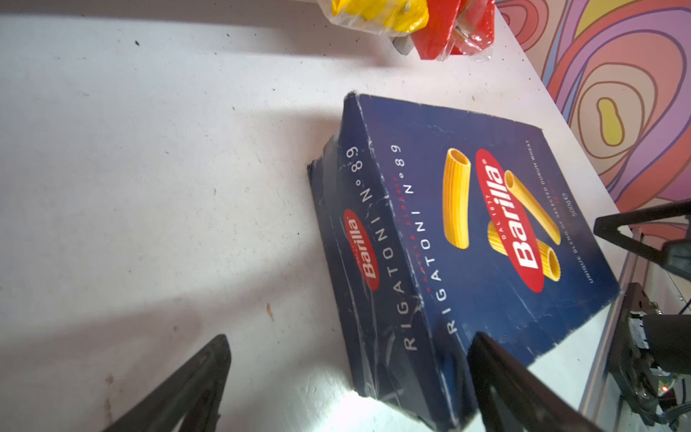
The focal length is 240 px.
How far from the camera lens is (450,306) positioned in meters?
0.11

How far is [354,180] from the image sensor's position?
117 millimetres

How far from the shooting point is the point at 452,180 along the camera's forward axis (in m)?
0.14

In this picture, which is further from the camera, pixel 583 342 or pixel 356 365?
pixel 583 342

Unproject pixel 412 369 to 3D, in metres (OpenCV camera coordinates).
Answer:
(0.026, 0.059, 0.097)

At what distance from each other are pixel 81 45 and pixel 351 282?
19.1 cm

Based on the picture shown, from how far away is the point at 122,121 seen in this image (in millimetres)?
130

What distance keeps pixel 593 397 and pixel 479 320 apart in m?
0.27

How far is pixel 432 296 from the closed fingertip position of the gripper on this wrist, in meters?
0.04

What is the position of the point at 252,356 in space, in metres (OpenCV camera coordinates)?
(-0.049, 0.070, 0.124)

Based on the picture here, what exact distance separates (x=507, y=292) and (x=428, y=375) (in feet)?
0.23

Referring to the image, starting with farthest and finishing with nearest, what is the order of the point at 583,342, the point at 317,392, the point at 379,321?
1. the point at 583,342
2. the point at 317,392
3. the point at 379,321

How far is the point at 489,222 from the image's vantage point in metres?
0.14

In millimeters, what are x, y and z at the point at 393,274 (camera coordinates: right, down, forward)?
(20, 25, 105)

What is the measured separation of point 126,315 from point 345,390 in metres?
0.12

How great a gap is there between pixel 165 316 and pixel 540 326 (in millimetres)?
192

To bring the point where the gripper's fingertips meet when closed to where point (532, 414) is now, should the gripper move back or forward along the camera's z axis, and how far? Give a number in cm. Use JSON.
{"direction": "back", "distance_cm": 3.4}

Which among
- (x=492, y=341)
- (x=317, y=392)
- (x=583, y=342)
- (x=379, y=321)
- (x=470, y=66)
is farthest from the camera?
(x=470, y=66)

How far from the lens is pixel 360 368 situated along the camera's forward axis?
13.2 centimetres

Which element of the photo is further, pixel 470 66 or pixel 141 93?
pixel 470 66

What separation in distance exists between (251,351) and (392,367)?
0.07 meters

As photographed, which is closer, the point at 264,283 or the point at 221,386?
the point at 221,386

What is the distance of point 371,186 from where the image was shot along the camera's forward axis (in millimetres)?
110

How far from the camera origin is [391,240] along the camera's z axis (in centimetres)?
10.5

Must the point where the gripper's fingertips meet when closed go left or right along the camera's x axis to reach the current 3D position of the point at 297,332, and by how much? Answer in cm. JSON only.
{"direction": "left", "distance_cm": 2.8}

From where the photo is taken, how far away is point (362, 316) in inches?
4.91

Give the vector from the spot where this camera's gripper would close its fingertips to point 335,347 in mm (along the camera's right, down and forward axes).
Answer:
(-7, 25, 51)
